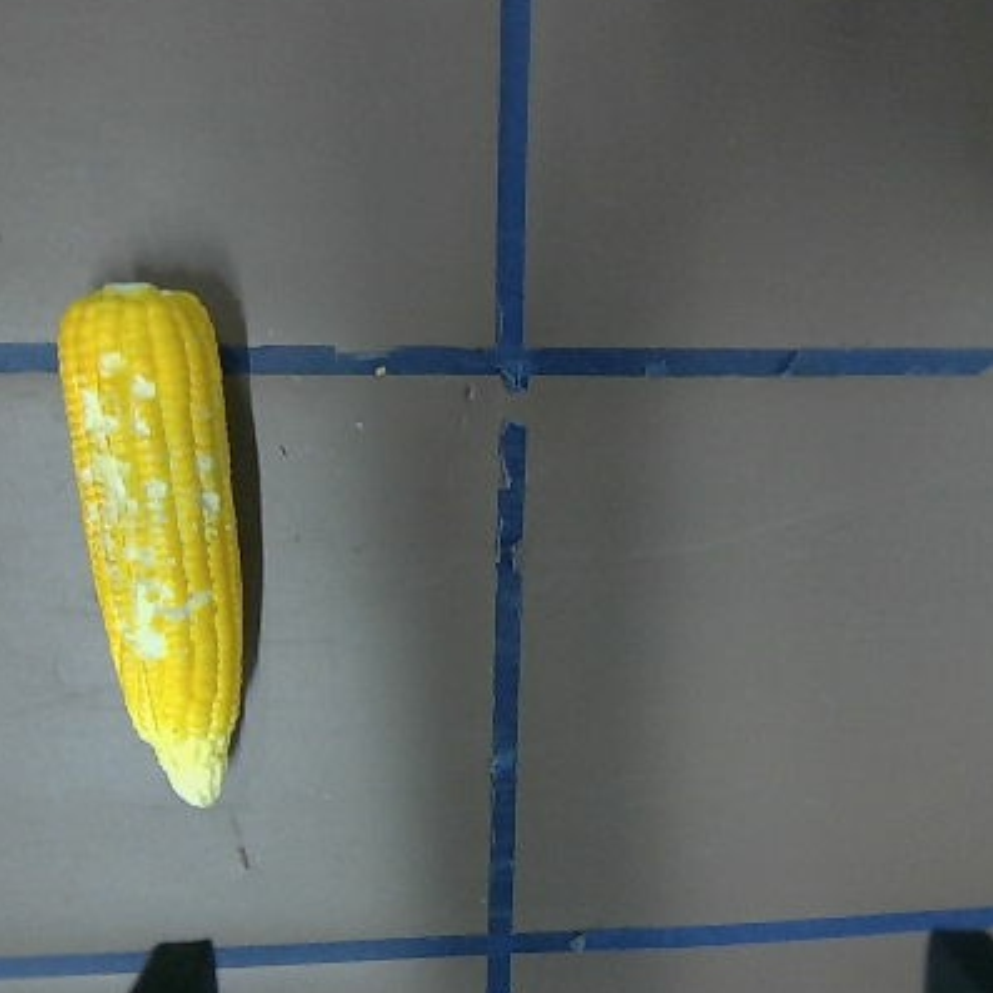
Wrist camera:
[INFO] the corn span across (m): 0.048
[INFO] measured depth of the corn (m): 0.373
